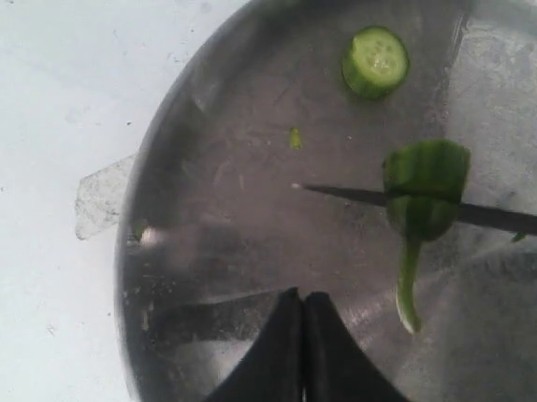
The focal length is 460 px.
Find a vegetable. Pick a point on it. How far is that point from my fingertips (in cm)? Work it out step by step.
Where the fingertips would meet: at (304, 326), depth ≈ 12.0 cm
Vegetable: at (375, 67), depth ≈ 18.3 cm
Forward = object depth - fingertip depth = 18.3 - 12.0 = 6.3 cm
Right of the fingertips ≈ 2.9 cm
Down from the fingertips ≈ -8.6 cm
Straight-line distance = √(forward² + right² + down²) = √(6.3² + 2.9² + (-8.6)²) = 11.0 cm
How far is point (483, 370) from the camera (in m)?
0.190
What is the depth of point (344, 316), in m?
0.183
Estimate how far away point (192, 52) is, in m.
0.181
